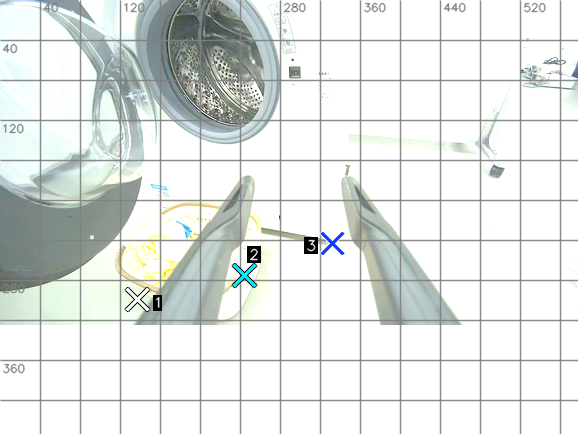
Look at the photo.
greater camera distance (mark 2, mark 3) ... mark 3
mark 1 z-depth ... 0.539 metres
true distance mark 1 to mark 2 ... 0.317 metres
